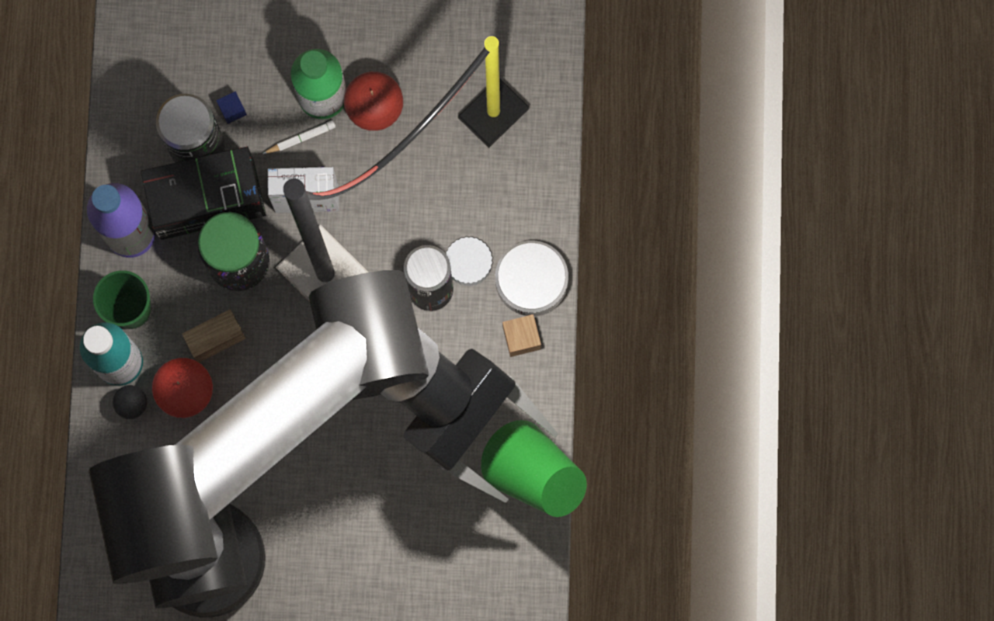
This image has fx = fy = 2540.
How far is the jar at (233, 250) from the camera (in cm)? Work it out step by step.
Real size ≈ 7.2 cm
Endpoints: (205, 265), (262, 237)
Size in the image = sqrt((262 - 205)^2 + (265 - 237)^2) = 64 px
Depth = focal length * real size / size in the image = 2540 * 7.2 / 64 = 285.8 cm
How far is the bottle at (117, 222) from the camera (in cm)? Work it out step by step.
Real size ≈ 5.8 cm
Endpoints: (100, 235), (141, 204)
Size in the image = sqrt((141 - 100)^2 + (235 - 204)^2) = 51 px
Depth = focal length * real size / size in the image = 2540 * 5.8 / 51 = 288.9 cm
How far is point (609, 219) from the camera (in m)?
3.937
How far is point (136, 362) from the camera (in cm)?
292.4
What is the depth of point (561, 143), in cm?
301.6
